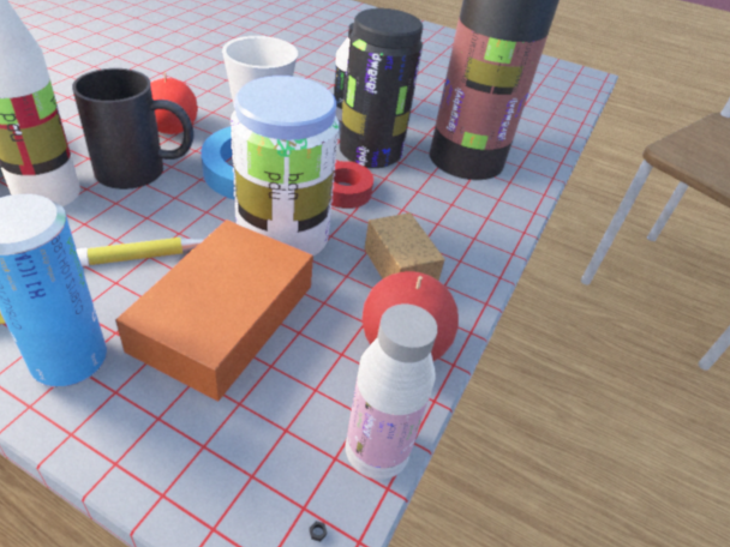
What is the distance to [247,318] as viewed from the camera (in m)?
0.412

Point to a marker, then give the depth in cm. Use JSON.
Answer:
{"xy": [136, 251], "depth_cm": 48.6}

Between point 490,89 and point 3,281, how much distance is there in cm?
45.5

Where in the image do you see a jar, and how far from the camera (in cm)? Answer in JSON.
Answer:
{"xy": [380, 85], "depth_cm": 56.6}

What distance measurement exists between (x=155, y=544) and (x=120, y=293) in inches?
8.29

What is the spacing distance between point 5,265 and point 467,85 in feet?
1.453

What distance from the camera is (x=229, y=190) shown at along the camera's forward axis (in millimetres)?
564

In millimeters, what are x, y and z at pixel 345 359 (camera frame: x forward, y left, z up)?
(444, 16, -66)

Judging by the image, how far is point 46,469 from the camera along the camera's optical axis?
35.4cm

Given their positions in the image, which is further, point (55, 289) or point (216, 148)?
point (216, 148)

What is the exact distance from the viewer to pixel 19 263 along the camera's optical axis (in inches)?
12.30

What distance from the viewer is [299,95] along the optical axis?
44.6 cm

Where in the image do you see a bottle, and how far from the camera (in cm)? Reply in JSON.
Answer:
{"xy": [392, 392], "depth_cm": 31.4}

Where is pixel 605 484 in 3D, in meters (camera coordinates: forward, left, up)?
(1.300, -0.530, -0.465)

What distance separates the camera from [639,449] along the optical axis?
1376 mm

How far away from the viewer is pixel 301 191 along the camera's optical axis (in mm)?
456

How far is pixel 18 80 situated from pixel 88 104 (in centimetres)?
6.4

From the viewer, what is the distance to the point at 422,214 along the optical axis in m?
0.589
